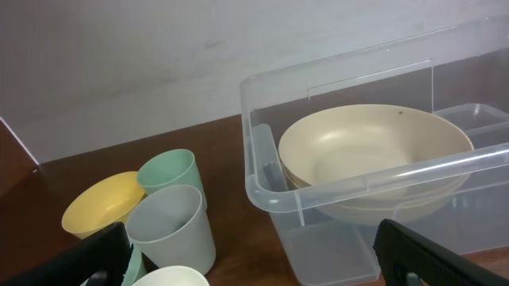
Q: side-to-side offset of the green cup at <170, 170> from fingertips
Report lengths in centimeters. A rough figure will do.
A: left: 12 cm
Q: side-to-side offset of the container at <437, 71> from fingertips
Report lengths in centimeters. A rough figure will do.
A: right: 28 cm
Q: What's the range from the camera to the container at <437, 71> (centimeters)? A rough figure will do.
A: ~39 cm
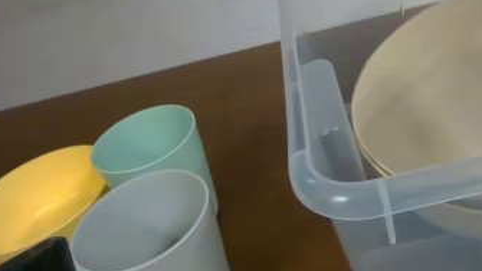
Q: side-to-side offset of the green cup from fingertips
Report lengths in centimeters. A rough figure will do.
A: left: 12 cm
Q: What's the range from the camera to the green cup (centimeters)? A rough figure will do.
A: ~36 cm
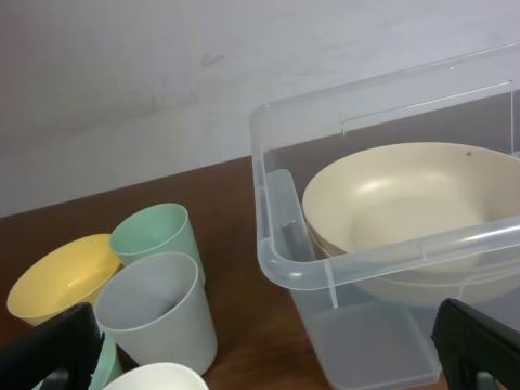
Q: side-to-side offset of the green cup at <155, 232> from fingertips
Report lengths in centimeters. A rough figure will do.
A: left: 12 cm
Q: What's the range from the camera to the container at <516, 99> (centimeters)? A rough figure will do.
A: ~39 cm
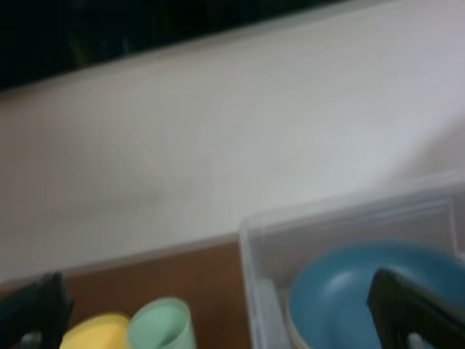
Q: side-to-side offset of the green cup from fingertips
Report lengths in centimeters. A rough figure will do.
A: left: 8 cm
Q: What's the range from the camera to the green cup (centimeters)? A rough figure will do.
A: ~40 cm
